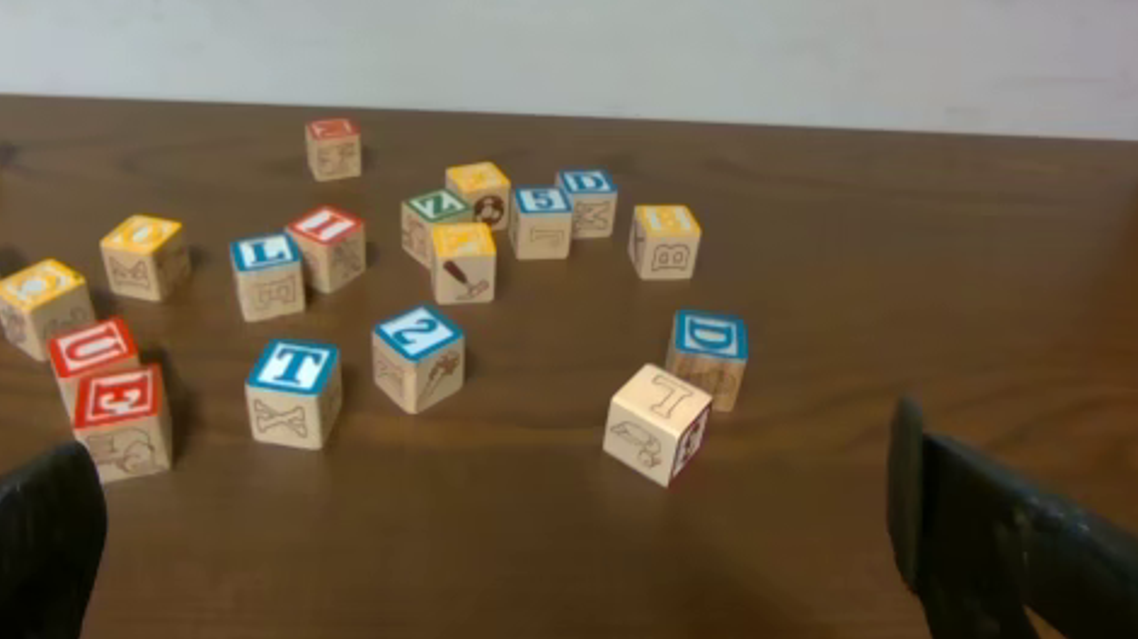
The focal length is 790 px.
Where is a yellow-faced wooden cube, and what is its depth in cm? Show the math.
Location: (42, 296)
Edge pixels: (3, 329), (86, 290)
Apparent span = √((86 - 3)² + (329 - 290)²) = 92 px
Actual span ≈ 4.1 cm
Depth = focal length × actual span / apparent span = 790 × 4.1 / 92 = 35.2 cm
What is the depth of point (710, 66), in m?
0.610
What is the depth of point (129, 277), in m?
0.391
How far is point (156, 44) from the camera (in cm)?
59.5
